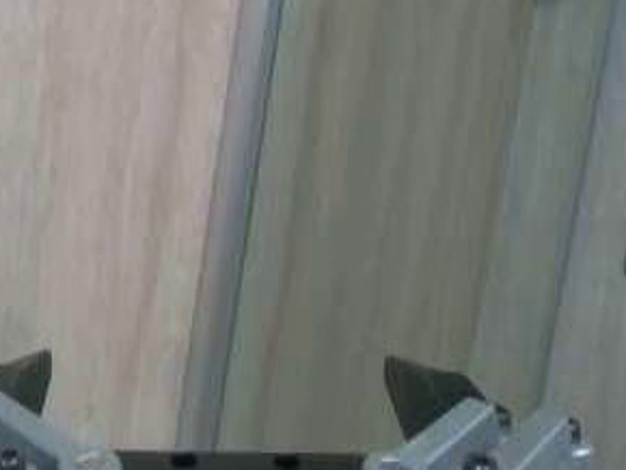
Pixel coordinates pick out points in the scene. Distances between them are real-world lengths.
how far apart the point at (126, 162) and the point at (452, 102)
My estimate is 0.319 meters.
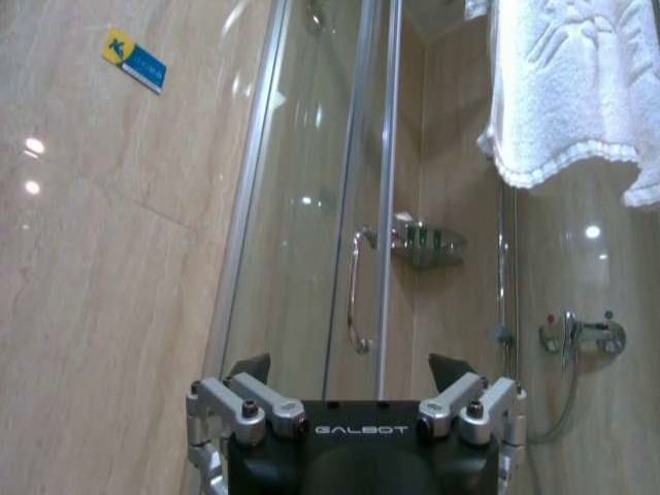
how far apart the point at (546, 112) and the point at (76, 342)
My estimate is 0.785 meters.
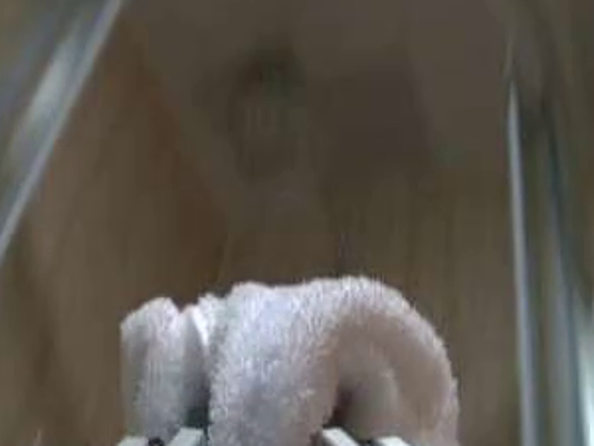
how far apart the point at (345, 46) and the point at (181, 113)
My estimate is 0.438 meters.
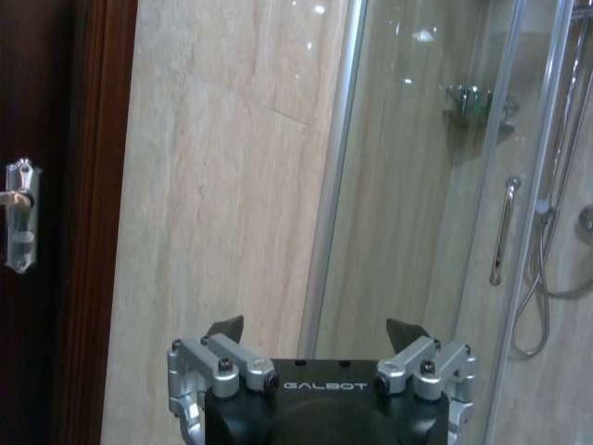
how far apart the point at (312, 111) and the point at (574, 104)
My estimate is 1.032 meters.
